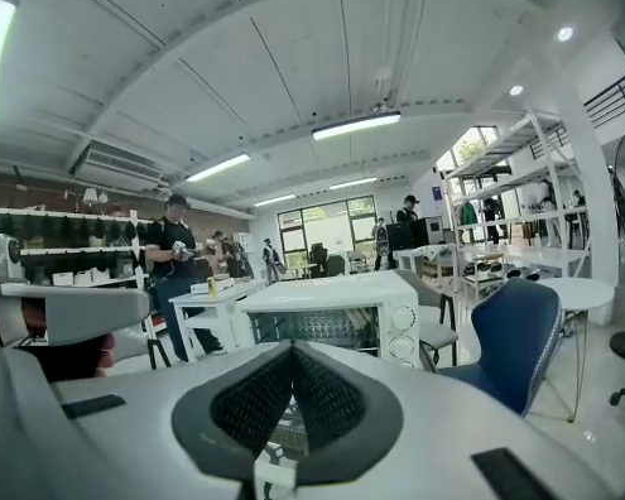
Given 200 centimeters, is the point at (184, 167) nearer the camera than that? Nope.
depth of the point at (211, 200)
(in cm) 453.5 centimeters.
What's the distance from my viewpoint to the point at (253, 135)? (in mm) 2571 millimeters.
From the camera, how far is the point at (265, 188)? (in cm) 454.5 centimeters.
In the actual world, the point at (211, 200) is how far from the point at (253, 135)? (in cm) 268.7 centimeters.
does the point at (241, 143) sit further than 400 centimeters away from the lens Nope.
